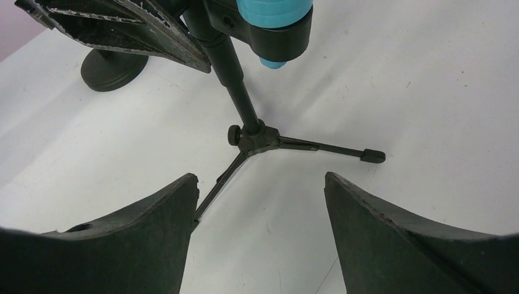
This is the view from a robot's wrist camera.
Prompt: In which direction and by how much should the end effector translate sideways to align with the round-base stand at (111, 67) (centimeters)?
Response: Left 22.8 centimeters.

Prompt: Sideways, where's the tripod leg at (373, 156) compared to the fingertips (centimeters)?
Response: Right 11.2 centimeters.

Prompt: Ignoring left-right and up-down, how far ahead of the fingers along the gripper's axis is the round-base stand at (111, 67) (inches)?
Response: 10.4 inches.

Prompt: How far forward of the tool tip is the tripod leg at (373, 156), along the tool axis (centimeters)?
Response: 7.8 centimeters.

